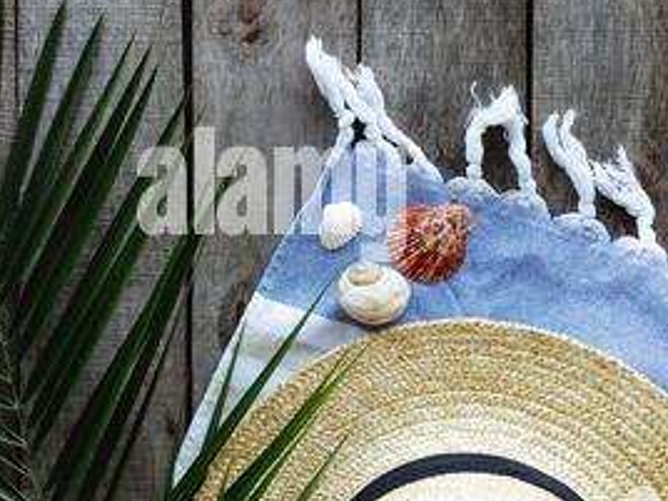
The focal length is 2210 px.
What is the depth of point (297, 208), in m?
1.50
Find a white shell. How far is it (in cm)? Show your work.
Pixel: (375, 295)
Endpoints: (340, 285), (407, 302)
Apparent span = √((407 - 340)² + (302 - 285)²) = 69 px
Real span ≈ 4.6 cm
Distance from the camera = focal length × real span / apparent span = 2210 × 4.6 / 69 = 147.3 cm
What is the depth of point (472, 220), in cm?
148.6
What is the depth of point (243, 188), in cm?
150.5
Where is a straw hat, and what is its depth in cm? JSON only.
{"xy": [492, 462], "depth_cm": 136.9}
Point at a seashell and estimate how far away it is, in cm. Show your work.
Pixel: (429, 240)
Endpoints: (397, 267), (467, 210)
Apparent span = √((467 - 397)² + (267 - 210)²) = 90 px
Real span ≈ 6.1 cm
Distance from the camera = focal length × real span / apparent span = 2210 × 6.1 / 90 = 149.8 cm
